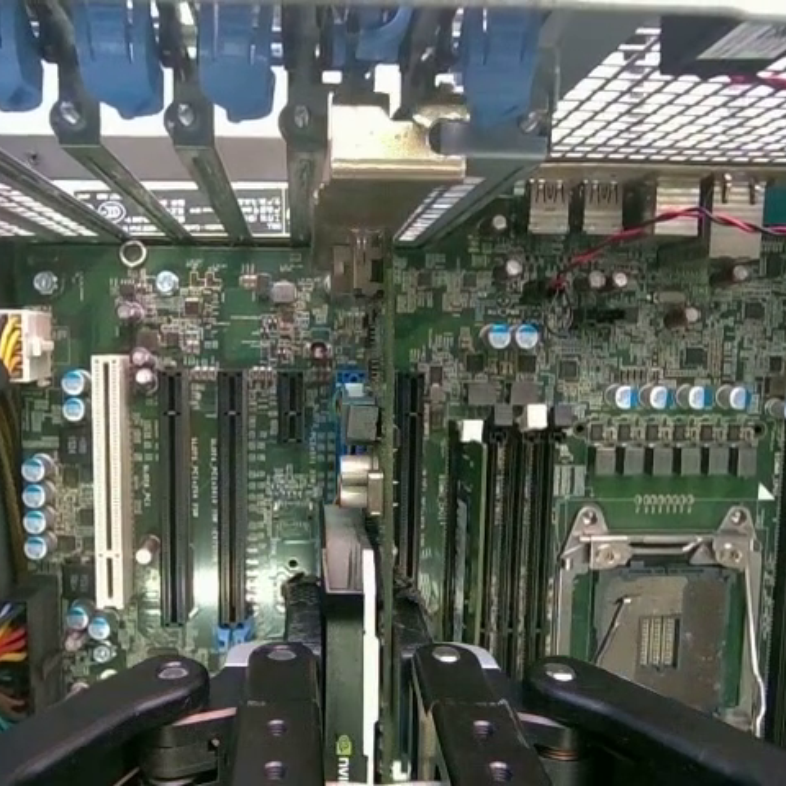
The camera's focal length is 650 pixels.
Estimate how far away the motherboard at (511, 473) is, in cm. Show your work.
Actual size ~ 27.2 cm
Opposite edges: (27, 454), (780, 484)
Size in pixels = sqrt((780 - 27)**2 + (484 - 454)**2) = 754 px
Depth = focal length * actual size / size in pixels = 650 * 27.2 / 754 = 23.4 cm
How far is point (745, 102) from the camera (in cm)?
14.1
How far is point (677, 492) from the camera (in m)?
0.233
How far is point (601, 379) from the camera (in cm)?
22.9
